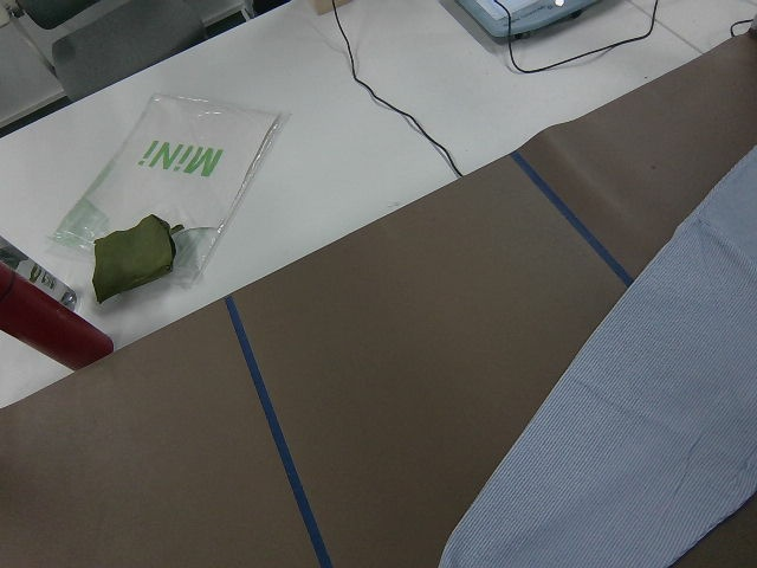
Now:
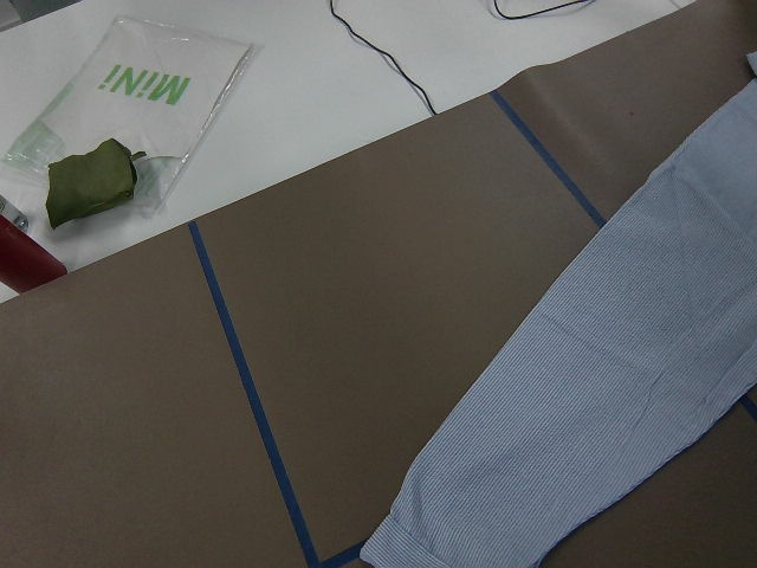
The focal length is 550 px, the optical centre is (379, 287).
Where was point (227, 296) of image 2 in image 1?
[263, 369]
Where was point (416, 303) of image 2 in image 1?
[447, 371]
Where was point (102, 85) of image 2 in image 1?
[141, 161]
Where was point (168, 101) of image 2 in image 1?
[203, 173]
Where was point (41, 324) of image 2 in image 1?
[91, 402]
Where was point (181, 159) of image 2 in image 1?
[217, 229]
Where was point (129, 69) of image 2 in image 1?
[166, 144]
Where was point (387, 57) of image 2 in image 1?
[409, 118]
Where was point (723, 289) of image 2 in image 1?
out of view
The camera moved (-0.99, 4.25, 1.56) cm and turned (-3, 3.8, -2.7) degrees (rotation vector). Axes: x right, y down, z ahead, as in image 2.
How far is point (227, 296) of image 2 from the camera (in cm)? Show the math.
Match in image 1: (263, 369)
Lens distortion: small
With the camera's turn undone = (263, 369) rotated by (3, -3.8, 2.7) degrees = (222, 334)
Shift in y = 334 - 296 = 38 px
Pixels from centre = 334 - 287 = 47 px
Depth = (focal length · move down - pixels from centre · move ahead) / shift = (550 · 4.25 - 47 · 1.56) / 38 = (2337.5 - 73.32) / 38 = 2264.18 / 38 = 59.6 cm
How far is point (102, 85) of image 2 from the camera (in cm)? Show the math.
Match in image 1: (141, 161)
Lens distortion: small
With the camera's turn undone = (141, 161) rotated by (3, -3.8, 2.7) degrees = (100, 113)
Shift in y = 113 - 85 = 28 px
Pixels from centre = 113 - 287 = -174 px
Depth = (focal length · move down - pixels from centre · move ahead) / shift = (550 · 4.25 - (-174) · 1.56) / 28 = (2337.5 - (-271.44)) / 28 = 2608.94 / 28 = 93.2 cm
